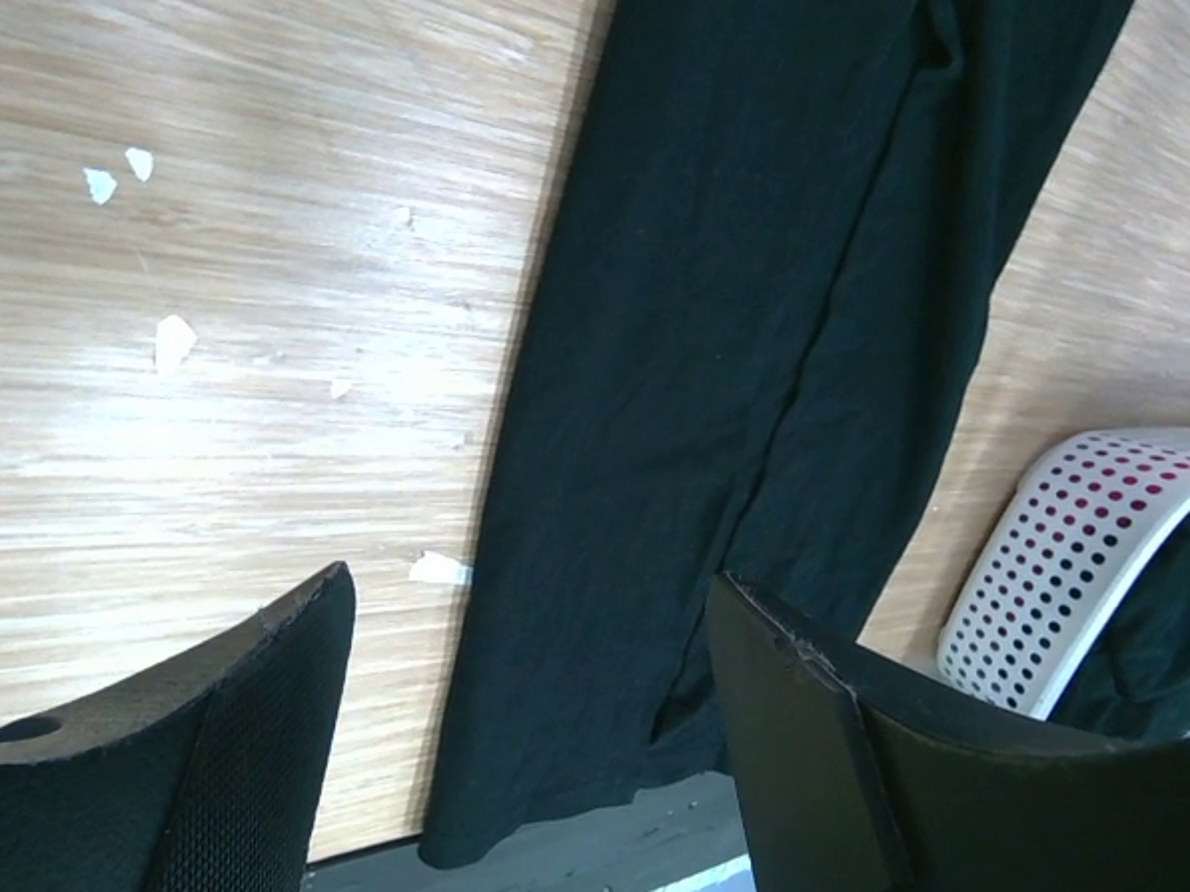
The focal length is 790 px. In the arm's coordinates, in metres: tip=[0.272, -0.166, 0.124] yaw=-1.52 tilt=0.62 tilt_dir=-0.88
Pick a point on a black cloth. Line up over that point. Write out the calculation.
Black cloth: pixel (801, 188)
Where the gripper would land: (350, 381)
Offset right in the picture ≈ 0.168 m
Offset up in the picture ≈ 0.043 m
Picture right, in the arm's axes = (cos(yaw), sin(yaw)) = (cos(-1.52), sin(-1.52)) = (0.051, -0.999)
Picture up, in the arm's axes = (-sin(yaw), cos(yaw)) = (0.999, 0.051)
Move = offset right * picture right + offset up * picture up = 0.168 * (0.051, -0.999) + 0.043 * (0.999, 0.051) = (0.052, -0.166) m
New position = tip + move = (0.272, -0.166) + (0.052, -0.166) = (0.324, -0.332) m
Length of the move = sqrt(0.052^2 + (-0.166)^2) = 0.174 m
Lined up before the move (within 0.02 m)? 0.174 >= 0.02, so no
